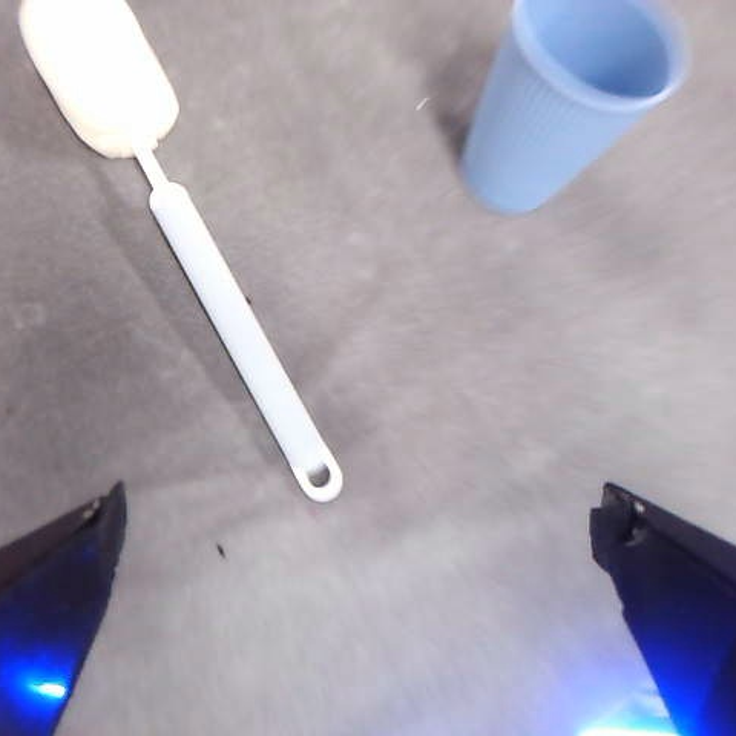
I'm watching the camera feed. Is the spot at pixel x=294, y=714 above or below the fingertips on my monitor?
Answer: Below.
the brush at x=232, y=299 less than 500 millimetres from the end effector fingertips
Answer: Yes.
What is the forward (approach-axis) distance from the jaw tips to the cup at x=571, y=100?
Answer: Approx. 21.1 centimetres.
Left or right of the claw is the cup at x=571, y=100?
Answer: Right.
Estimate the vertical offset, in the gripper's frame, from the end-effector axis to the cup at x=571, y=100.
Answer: Up 7.5 centimetres.
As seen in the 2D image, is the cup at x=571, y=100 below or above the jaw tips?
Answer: Above.
